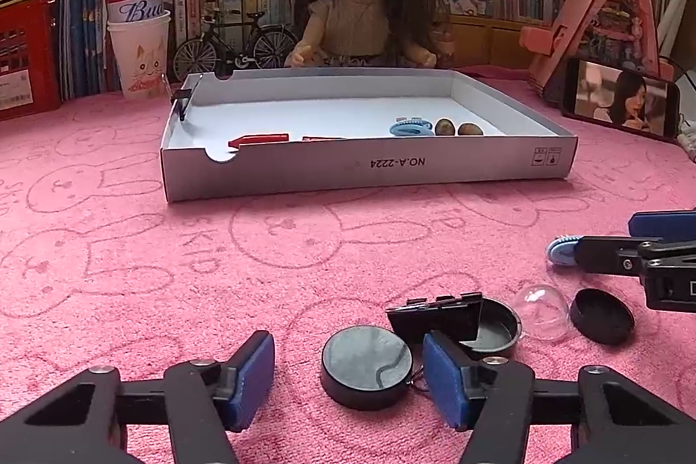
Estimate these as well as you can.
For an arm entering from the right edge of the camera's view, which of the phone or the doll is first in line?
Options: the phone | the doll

the phone

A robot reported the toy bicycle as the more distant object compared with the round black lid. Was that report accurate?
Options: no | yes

yes

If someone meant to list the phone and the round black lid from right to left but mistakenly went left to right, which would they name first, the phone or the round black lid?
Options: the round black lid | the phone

the round black lid

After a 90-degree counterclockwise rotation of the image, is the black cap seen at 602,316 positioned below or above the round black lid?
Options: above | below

above

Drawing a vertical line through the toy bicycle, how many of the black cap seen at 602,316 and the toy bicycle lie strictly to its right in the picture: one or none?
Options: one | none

one

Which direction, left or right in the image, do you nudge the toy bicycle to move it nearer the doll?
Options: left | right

right

